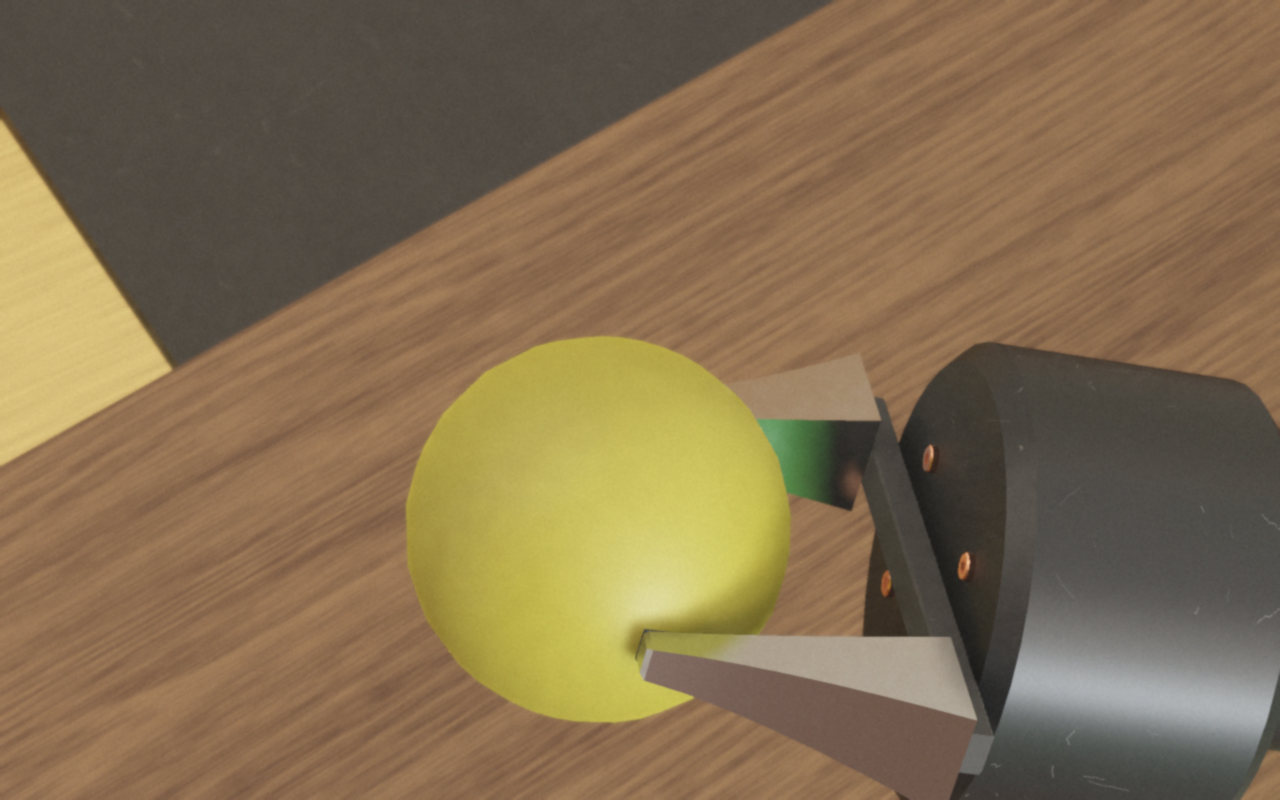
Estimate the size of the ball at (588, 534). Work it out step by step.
Actual span ≈ 6.6 cm
Edge pixels: (458, 661), (734, 393)
Apparent span = √((734 - 458)² + (661 - 393)²) = 385 px
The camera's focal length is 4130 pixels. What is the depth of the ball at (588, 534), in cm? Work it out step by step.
Distance from the camera = focal length · actual span / apparent span = 4130 · 6.6 / 385 = 70.8 cm
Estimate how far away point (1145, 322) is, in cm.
109.0
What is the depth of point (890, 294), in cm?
107.4
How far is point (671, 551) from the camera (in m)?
0.685
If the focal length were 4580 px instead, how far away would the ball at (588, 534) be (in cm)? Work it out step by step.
Distance from the camera = focal length · actual span / apparent span = 4580 · 6.6 / 385 = 78.5 cm
